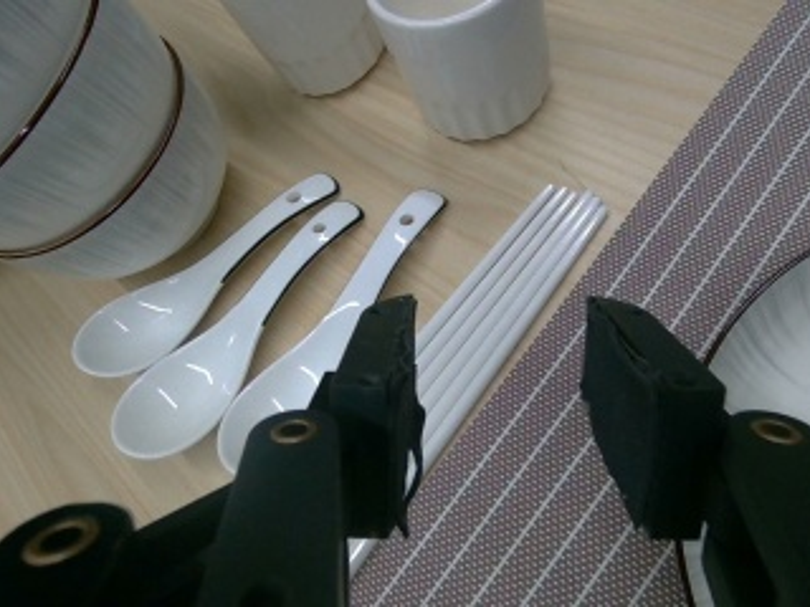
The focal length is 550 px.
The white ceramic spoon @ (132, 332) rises 2 centimetres from the tabletop.
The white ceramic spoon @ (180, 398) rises 2 centimetres from the tabletop.
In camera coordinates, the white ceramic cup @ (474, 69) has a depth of 20 centimetres.
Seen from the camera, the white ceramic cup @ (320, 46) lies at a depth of 25 centimetres.
